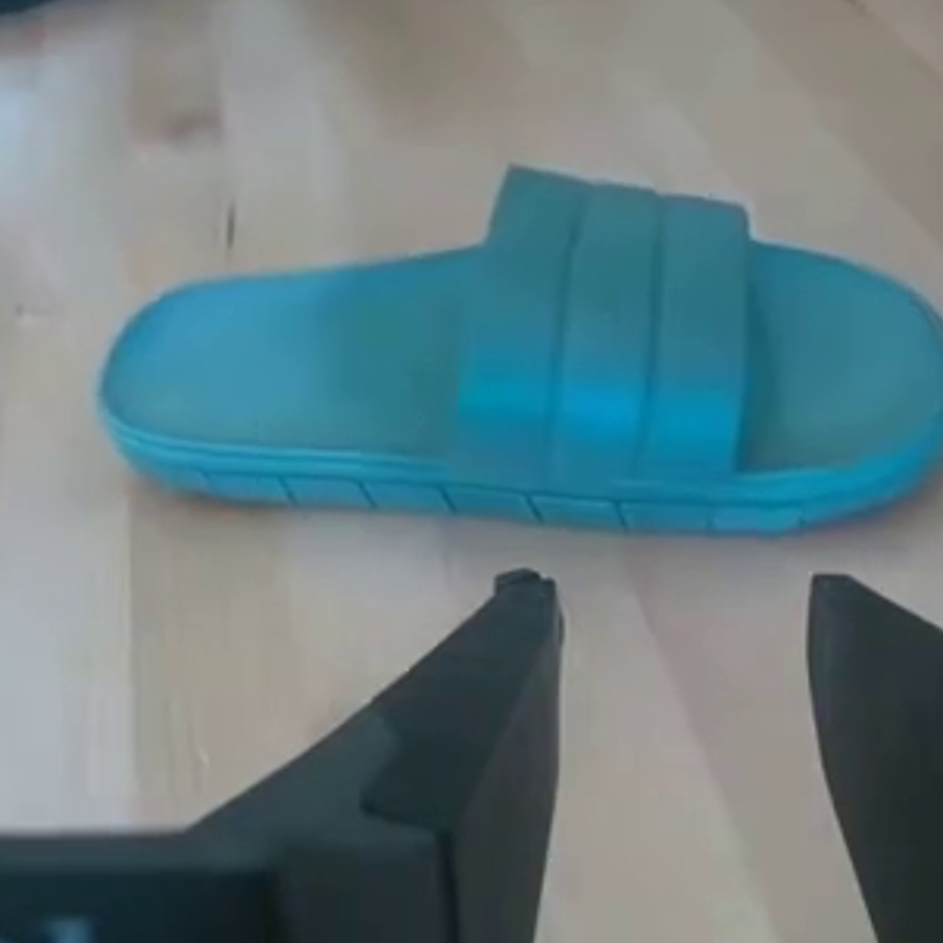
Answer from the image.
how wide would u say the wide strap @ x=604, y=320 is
7.2 centimeters
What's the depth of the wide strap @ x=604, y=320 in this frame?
26.1 centimeters
